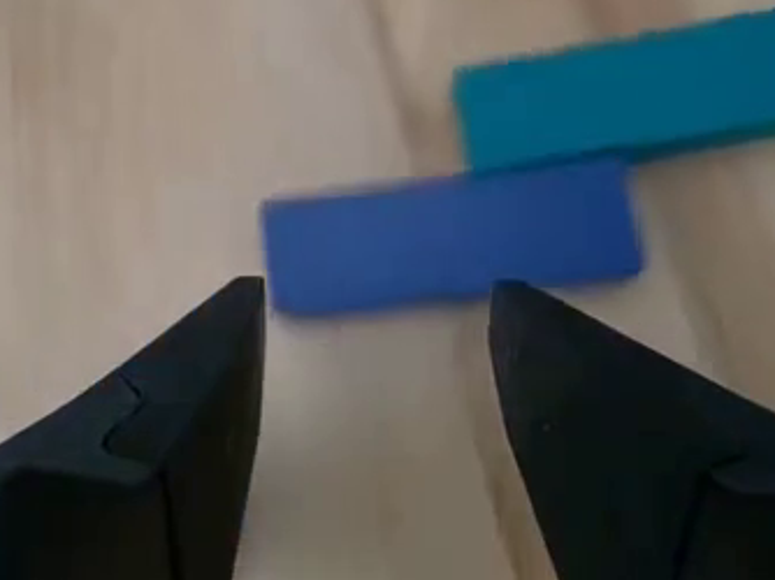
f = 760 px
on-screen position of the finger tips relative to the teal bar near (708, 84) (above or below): below
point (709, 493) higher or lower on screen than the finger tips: lower
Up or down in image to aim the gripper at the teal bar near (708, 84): up
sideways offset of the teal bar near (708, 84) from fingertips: 2.7 inches right
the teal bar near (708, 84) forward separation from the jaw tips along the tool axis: 2.0 inches
